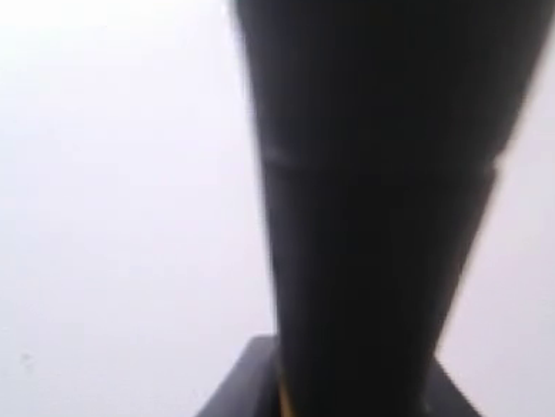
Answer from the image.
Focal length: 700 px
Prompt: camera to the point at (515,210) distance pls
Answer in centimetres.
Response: around 39.8cm

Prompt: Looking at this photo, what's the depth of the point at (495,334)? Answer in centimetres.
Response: around 37.2cm

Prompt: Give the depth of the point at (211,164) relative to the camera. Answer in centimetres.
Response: around 44.0cm

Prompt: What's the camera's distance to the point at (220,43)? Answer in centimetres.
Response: around 45.3cm

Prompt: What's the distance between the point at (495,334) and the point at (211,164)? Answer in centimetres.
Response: around 19.7cm

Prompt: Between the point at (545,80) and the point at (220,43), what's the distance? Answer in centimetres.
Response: around 20.6cm

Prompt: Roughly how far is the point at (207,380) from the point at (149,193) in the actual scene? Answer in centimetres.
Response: around 12.0cm

